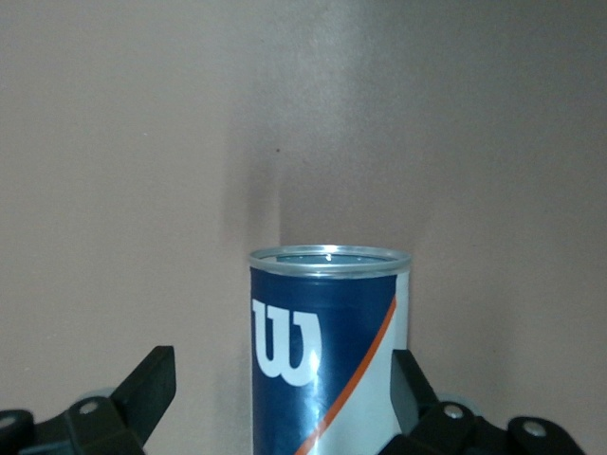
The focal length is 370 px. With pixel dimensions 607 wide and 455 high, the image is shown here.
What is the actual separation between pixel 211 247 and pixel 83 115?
117 millimetres

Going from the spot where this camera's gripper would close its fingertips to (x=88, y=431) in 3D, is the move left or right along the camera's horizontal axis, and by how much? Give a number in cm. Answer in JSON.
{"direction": "left", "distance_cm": 4.5}

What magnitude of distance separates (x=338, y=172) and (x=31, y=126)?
0.20 m

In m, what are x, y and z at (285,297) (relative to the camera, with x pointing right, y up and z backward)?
(-0.008, -0.026, -0.146)

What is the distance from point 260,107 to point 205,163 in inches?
1.83

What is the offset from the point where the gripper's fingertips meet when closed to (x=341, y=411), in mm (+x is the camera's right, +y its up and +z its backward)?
(24, -8, 21)

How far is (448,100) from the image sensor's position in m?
0.20

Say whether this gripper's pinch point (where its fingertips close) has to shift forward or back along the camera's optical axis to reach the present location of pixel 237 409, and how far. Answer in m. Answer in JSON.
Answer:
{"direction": "forward", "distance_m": 0.062}

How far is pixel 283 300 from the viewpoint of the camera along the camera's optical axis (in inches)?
5.76

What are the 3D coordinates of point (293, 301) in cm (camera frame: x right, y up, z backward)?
(-0.5, -2.8, -14.4)

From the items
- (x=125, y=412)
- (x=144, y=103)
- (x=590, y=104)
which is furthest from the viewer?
(x=144, y=103)

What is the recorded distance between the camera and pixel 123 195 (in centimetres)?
22.8

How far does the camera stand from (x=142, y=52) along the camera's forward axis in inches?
8.71

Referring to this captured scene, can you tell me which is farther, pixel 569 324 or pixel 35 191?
pixel 35 191

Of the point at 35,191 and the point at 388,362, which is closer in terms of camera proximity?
the point at 388,362

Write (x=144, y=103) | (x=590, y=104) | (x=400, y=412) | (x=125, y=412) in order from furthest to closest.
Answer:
(x=144, y=103) → (x=590, y=104) → (x=400, y=412) → (x=125, y=412)

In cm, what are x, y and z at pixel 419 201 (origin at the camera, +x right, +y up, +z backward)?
(6.3, 1.7, -20.4)

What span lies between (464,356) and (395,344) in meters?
0.08

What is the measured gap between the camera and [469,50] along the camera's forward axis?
0.20 metres

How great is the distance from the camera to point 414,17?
0.651 feet

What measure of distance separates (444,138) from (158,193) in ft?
0.56

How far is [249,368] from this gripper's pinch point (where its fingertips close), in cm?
6.8

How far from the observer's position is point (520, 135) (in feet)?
0.64

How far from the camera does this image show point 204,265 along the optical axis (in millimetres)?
224

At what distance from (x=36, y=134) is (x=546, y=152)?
304 mm

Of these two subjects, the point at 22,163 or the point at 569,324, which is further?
the point at 22,163

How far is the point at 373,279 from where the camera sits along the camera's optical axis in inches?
5.67
